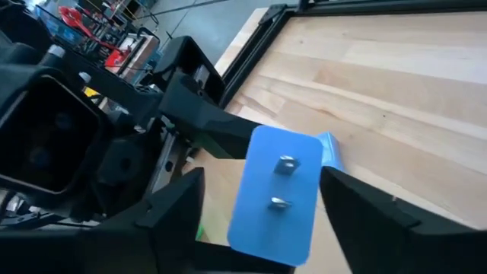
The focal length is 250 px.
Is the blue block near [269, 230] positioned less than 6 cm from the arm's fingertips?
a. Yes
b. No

a.

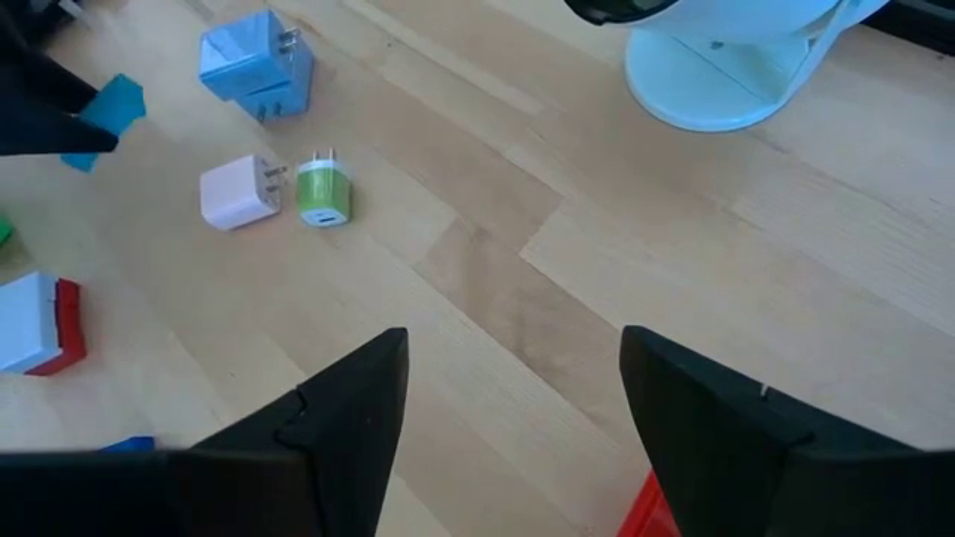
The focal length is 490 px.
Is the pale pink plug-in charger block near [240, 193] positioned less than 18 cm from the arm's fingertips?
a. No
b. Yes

a.

